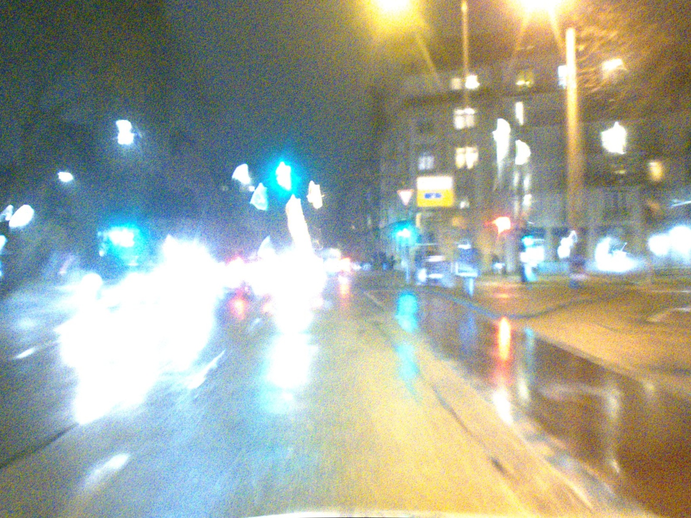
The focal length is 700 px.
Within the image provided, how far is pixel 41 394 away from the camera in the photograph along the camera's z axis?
7.81 m

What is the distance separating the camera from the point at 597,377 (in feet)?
26.6

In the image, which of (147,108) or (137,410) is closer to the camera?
(137,410)

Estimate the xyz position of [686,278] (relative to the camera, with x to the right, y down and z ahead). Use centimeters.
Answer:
(1567, 87, 3191)

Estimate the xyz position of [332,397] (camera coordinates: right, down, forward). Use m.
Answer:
(-0.14, 1.40, 7.42)

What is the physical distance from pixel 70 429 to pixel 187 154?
33.5m

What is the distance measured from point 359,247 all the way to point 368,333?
2220 centimetres

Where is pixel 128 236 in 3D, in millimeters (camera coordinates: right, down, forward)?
(-11900, -1167, 38418)

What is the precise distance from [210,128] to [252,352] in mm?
27051

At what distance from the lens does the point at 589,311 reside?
57.1ft

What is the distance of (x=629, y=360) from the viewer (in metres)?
9.81

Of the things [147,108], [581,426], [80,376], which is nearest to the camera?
[581,426]

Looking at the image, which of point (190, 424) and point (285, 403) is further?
point (285, 403)

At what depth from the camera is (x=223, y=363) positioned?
974 cm

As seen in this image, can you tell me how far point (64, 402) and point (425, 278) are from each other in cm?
2524

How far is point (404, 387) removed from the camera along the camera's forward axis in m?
7.88

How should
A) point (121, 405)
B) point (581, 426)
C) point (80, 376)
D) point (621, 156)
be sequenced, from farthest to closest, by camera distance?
point (621, 156), point (80, 376), point (121, 405), point (581, 426)

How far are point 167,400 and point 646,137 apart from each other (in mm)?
64780

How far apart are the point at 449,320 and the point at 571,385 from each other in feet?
68.8

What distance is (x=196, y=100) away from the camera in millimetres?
34212

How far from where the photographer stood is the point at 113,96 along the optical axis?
3055 centimetres

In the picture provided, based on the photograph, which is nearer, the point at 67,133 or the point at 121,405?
the point at 121,405

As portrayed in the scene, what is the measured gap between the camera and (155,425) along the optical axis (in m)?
6.27
